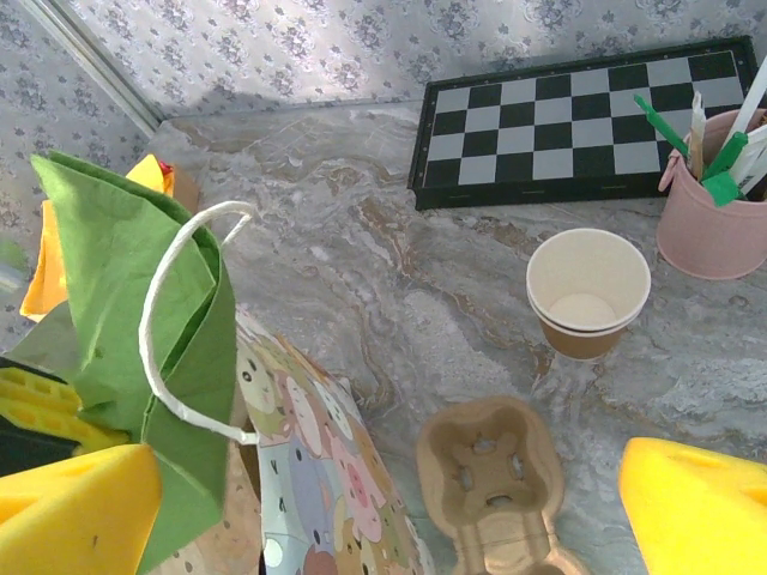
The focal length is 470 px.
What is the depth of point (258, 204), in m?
0.666
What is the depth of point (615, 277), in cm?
39.1
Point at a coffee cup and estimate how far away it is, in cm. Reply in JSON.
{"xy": [589, 300], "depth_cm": 43.3}
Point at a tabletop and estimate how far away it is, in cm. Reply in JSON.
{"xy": [360, 252], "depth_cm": 56.7}
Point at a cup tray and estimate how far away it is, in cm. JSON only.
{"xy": [489, 473], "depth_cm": 40.0}
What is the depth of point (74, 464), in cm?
8.2
